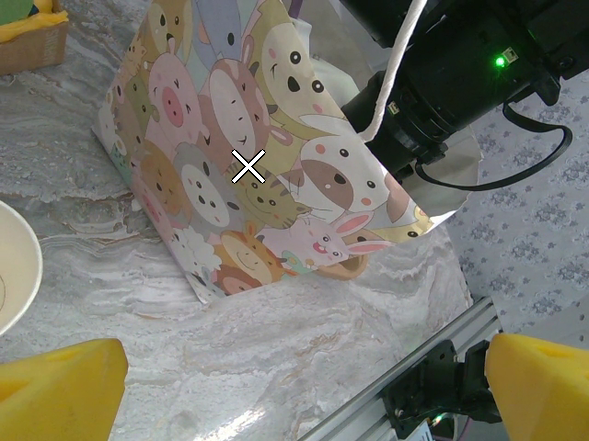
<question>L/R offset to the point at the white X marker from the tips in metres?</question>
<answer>0.032 m to the left.</answer>
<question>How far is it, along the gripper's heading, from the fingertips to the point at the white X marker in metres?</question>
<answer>Approx. 0.137 m.</answer>
